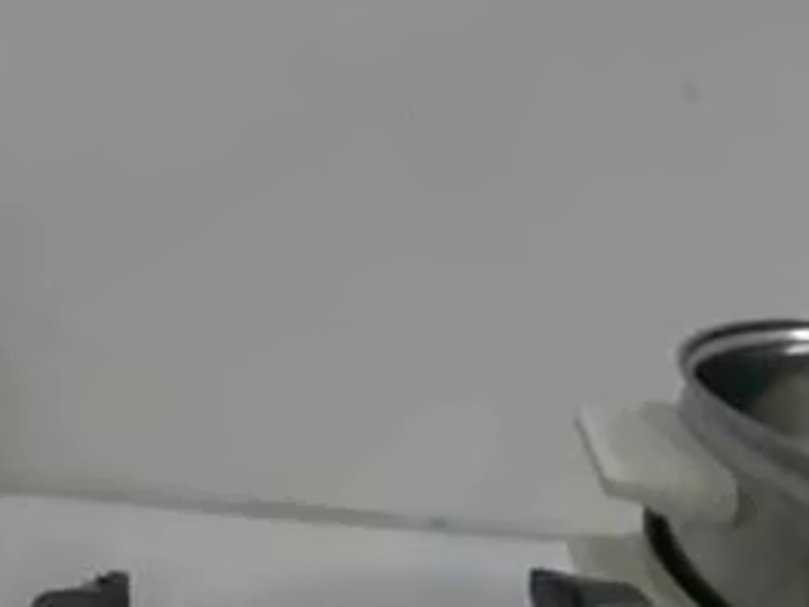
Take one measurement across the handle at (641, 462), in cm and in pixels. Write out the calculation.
Physical span ~ 4.3 cm
Edges: (592, 462), (715, 462)
Span in the image = 715 - 592 = 123 px
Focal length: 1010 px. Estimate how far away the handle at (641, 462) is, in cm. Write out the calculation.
Distance = focal length * physical span / span in the image = 1010 * 4.3 / 123 = 35.3 cm
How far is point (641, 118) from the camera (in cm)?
67.5
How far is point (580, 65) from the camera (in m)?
0.670
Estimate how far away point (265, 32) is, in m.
0.687
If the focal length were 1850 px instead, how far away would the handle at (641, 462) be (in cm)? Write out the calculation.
Distance = focal length * physical span / span in the image = 1850 * 4.3 / 123 = 64.7 cm
